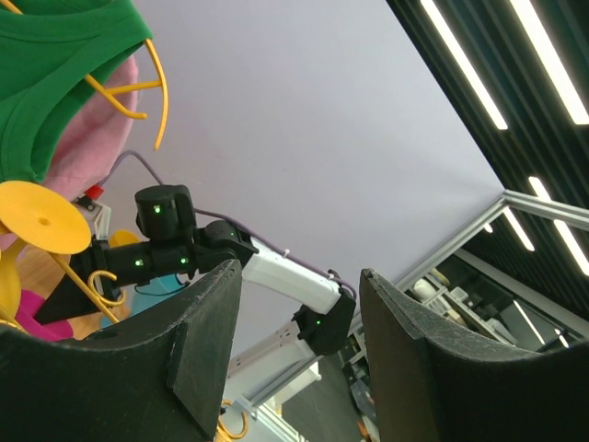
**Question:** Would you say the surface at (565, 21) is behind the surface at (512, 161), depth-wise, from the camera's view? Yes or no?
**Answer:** no

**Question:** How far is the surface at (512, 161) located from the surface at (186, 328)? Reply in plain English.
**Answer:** About 3.63 meters, straight-line.

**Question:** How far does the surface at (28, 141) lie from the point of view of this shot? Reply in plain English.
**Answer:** About 0.34 meters from the camera.

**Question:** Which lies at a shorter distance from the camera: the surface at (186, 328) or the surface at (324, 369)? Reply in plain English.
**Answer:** Looks like the surface at (186, 328).

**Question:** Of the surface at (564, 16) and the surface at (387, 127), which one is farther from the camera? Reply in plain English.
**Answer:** The surface at (564, 16) is farther.

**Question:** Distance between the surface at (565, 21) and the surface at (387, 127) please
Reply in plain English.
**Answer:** Roughly 1.76 meters.

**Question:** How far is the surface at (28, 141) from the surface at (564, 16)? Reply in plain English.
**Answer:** About 2.44 meters.

